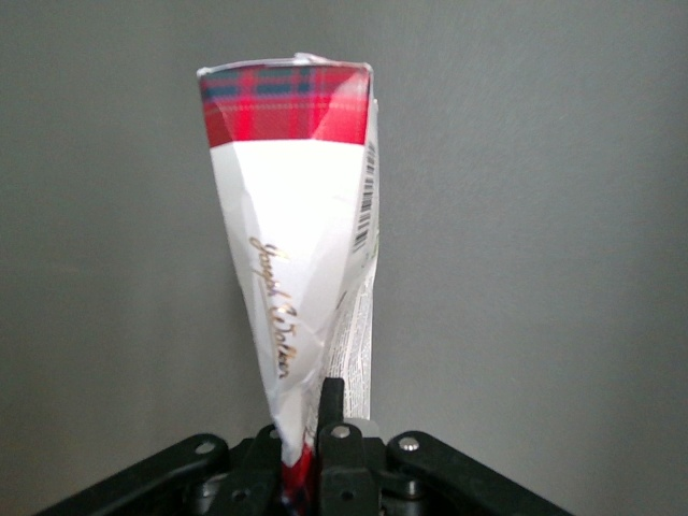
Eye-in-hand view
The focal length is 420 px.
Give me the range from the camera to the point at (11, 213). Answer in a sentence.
That's 0.295 meters.
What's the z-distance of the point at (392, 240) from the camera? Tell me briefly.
Looks like 0.292 meters.
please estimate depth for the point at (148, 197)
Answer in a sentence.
The camera is 0.292 meters from the point at (148, 197).
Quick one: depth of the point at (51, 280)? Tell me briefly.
About 0.299 meters.
